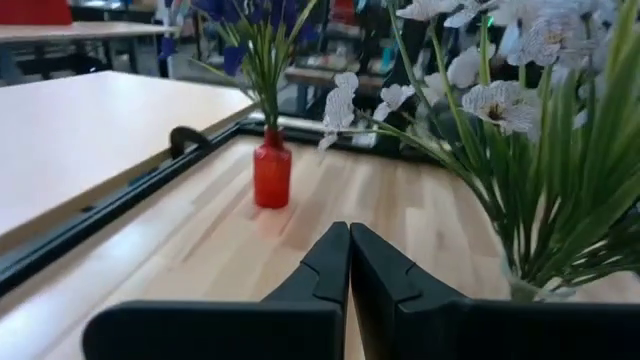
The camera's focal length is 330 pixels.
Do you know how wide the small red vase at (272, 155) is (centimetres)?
Maybe 5.6 centimetres.
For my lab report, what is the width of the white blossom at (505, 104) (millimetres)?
22 millimetres
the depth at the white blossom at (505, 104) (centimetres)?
Close to 15.7 centimetres.
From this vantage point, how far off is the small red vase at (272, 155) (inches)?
The depth is 19.3 inches.
